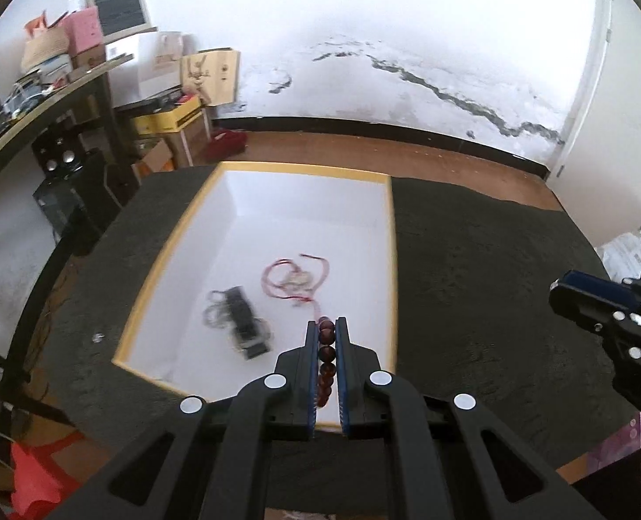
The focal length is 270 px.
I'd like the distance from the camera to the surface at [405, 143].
60.9 inches

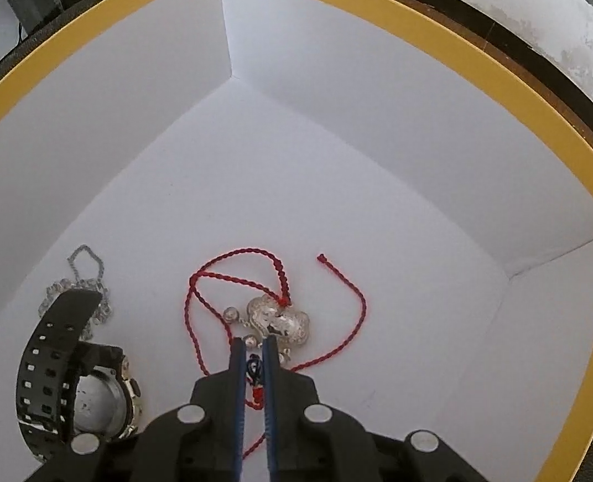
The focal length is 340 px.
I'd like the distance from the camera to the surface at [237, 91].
8.6 inches

